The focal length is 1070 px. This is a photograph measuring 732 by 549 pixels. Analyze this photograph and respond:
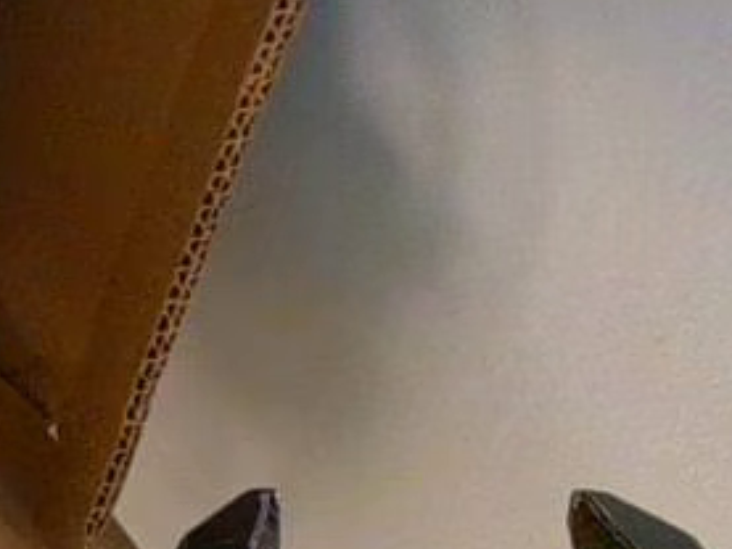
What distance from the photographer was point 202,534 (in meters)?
0.092

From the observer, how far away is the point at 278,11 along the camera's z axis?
8.27 inches

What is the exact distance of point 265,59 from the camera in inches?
8.31

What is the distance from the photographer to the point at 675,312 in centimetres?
28.8

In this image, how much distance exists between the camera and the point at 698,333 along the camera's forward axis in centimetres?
28.1
